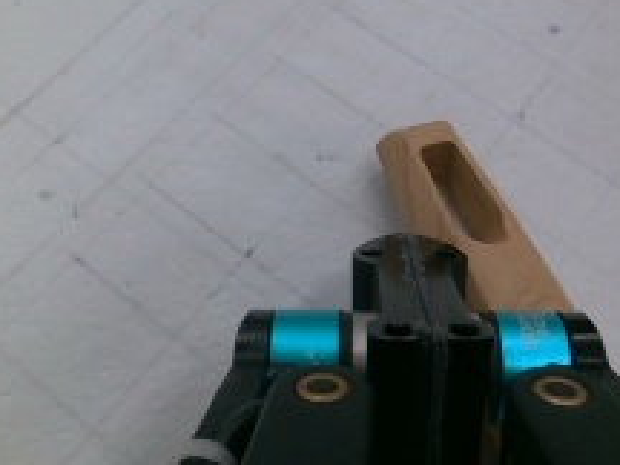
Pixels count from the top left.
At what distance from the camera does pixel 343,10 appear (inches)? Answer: Around 5.6in.
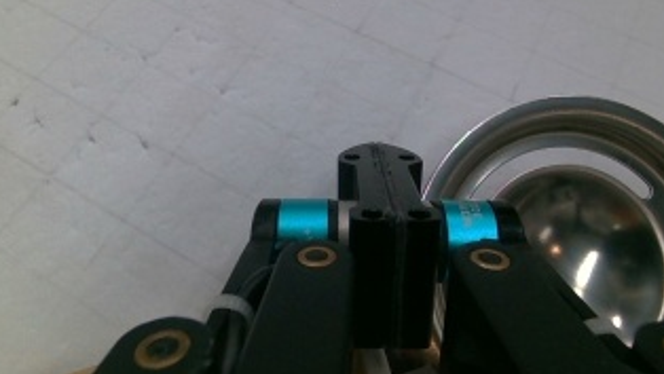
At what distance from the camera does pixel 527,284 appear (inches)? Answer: Around 2.5in.
